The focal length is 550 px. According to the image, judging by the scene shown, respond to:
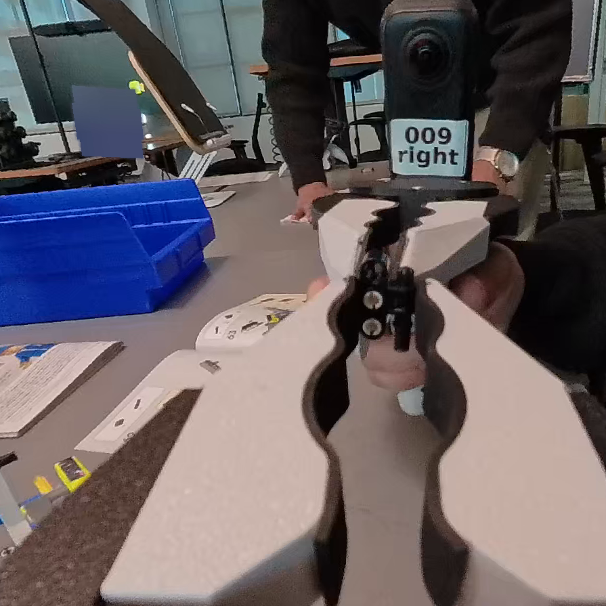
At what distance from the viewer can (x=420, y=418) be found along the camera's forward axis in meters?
0.313

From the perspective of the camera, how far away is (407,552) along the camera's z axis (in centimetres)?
21.9

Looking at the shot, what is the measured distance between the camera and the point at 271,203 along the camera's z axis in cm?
118.8

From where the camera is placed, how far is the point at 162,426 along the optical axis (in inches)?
3.58

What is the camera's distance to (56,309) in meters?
0.579

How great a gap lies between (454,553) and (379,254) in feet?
0.309

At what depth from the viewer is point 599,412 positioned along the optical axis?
0.084m

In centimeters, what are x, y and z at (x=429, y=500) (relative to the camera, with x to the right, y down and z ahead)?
(1.8, 2.8, 7.3)

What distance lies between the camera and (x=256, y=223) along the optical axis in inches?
37.56

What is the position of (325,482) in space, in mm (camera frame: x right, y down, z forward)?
(4, 26, 77)

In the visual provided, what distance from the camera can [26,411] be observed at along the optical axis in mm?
395

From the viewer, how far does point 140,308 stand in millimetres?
567

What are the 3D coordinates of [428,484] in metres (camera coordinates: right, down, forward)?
(0.019, 0.027, 0.076)
